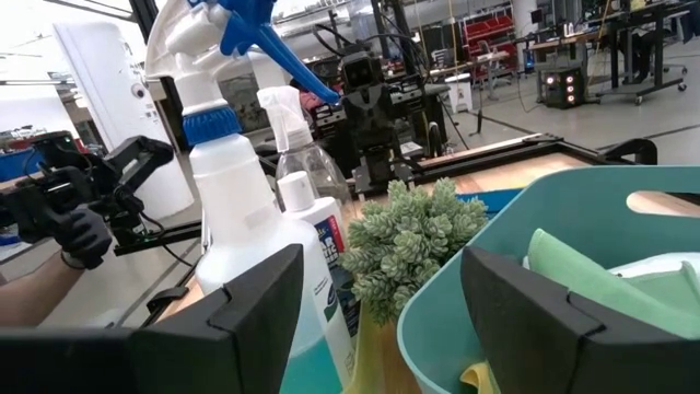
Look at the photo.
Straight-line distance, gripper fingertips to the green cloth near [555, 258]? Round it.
7 in
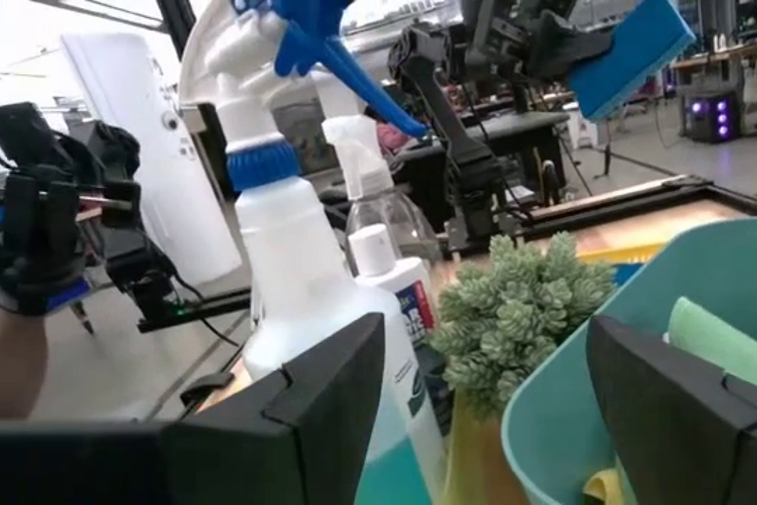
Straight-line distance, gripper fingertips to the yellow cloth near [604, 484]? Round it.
7 in
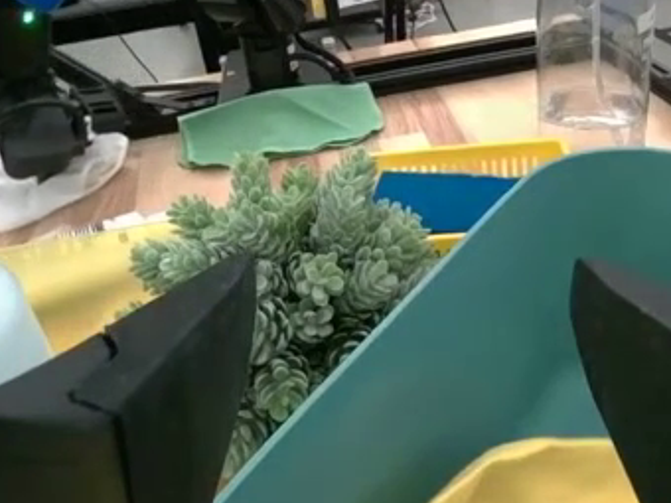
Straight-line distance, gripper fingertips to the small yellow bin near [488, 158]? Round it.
14 in
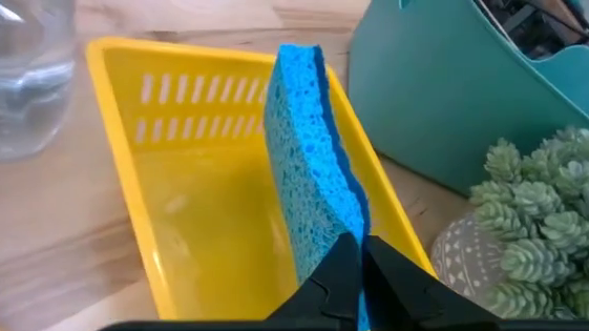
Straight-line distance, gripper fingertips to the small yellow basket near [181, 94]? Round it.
4 in
